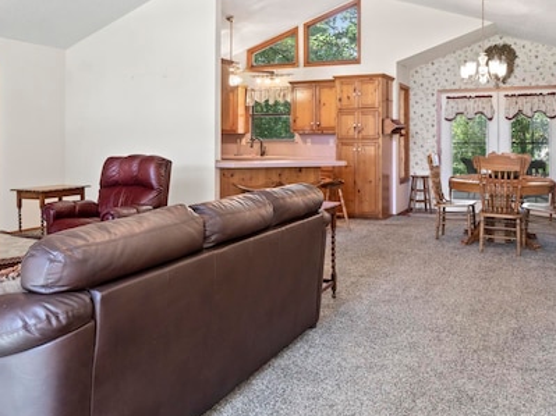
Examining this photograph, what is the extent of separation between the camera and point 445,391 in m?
2.53

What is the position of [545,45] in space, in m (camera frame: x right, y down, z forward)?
(4.02, -2.45, 8.31)

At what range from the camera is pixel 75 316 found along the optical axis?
1.56 meters

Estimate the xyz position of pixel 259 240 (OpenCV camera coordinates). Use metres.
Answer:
(-0.08, 0.14, 2.54)

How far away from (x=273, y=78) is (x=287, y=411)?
7.16m

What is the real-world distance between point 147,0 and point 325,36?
11.0 ft

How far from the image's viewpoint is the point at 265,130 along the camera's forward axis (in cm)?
952

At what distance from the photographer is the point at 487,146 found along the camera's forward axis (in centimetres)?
893

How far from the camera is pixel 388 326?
3427 millimetres

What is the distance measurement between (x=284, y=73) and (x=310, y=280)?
21.6 ft

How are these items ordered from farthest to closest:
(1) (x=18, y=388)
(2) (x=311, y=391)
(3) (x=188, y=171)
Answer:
(3) (x=188, y=171) → (2) (x=311, y=391) → (1) (x=18, y=388)

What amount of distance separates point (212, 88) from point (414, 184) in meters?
4.46

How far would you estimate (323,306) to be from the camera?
384cm

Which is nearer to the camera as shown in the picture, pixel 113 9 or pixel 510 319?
pixel 510 319

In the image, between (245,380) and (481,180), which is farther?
(481,180)

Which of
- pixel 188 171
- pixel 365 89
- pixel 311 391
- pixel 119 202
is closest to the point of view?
pixel 311 391

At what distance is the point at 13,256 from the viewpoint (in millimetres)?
3203

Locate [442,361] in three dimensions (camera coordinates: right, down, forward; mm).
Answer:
(837, 779, 2882)

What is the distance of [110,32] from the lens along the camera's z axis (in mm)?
7004

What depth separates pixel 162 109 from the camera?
6740 millimetres

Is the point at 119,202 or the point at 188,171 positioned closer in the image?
the point at 119,202

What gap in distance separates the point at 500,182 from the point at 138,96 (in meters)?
4.32

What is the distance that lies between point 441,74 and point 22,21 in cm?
625
